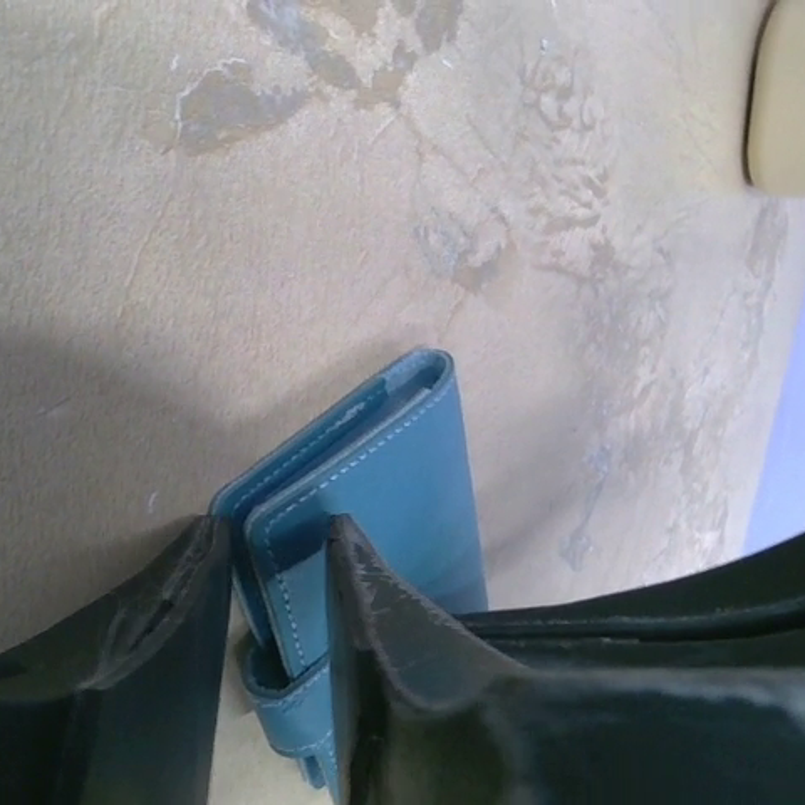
How distant is the wallet from the gripper fingertips? A rough figure will do.
Answer:
3 cm
